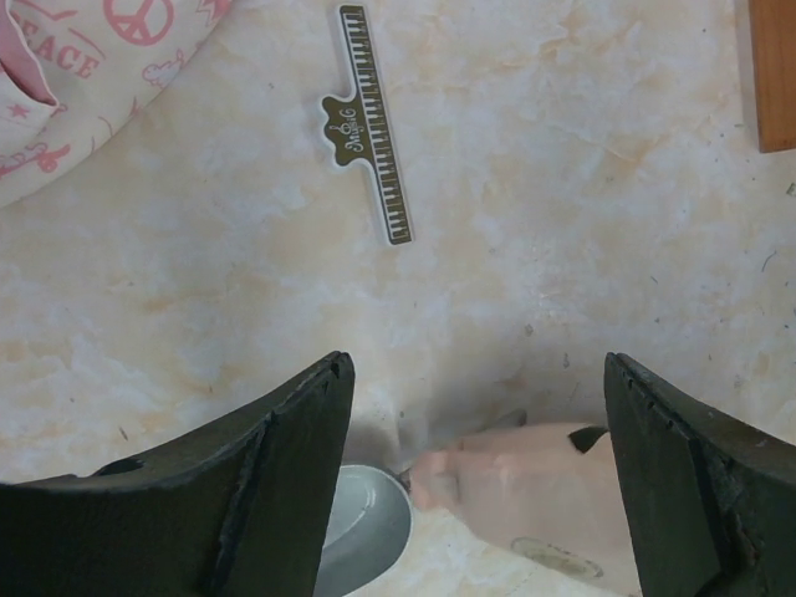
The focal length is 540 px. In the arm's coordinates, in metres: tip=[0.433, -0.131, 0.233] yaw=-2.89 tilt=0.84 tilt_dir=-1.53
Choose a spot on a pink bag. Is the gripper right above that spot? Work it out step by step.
Pink bag: at (525, 479)
Going straight down, the gripper lands at: (404, 309)
Error right in the image ≈ 0.061 m
Error up in the image ≈ -0.090 m
Image right, in the arm's axes = (cos(yaw), sin(yaw)) = (cos(-2.89), sin(-2.89)) = (-0.969, -0.249)
Image up, in the arm's axes = (-sin(yaw), cos(yaw)) = (0.249, -0.969)
Move = error right × image right + error up × image up = 0.061 × (-0.969, -0.249) + (-0.090) × (0.249, -0.969) = (-0.082, 0.072) m
Goal = tip + move = (0.433, -0.131) + (-0.082, 0.072) = (0.351, -0.059) m
Length of the move = √((-0.082)² + 0.072²) = 0.109 m
Lined up (within 0.02 m)? 0.109 ≥ 0.02, so no
